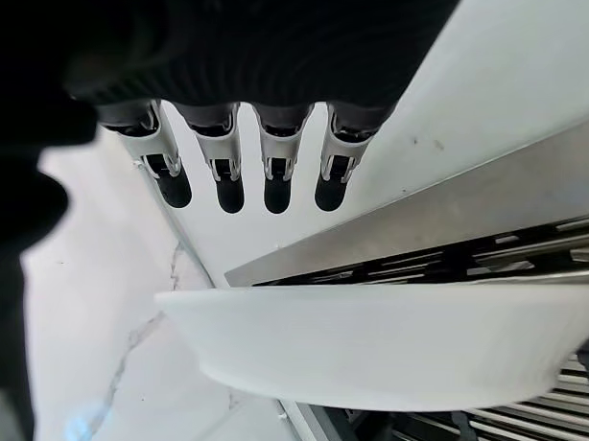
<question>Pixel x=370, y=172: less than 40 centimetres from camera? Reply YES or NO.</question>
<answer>YES</answer>
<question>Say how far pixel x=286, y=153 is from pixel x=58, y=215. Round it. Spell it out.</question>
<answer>ten centimetres</answer>
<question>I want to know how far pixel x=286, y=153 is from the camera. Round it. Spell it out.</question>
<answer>fourteen centimetres</answer>
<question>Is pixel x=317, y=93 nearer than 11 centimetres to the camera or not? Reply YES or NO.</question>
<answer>YES</answer>
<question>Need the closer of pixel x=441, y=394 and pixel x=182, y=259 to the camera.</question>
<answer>pixel x=441, y=394</answer>
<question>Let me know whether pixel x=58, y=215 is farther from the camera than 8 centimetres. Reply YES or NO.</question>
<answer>YES</answer>
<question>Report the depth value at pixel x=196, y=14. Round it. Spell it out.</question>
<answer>five centimetres</answer>
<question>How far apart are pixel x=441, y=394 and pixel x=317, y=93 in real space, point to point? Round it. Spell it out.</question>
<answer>eleven centimetres</answer>
